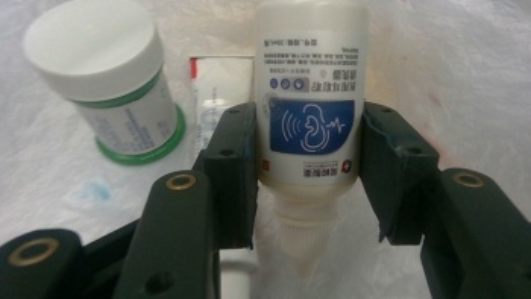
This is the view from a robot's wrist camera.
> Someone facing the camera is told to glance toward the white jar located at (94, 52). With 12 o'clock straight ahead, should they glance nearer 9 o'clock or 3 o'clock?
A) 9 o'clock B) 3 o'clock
B
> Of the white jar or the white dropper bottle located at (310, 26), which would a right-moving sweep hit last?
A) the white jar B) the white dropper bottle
B
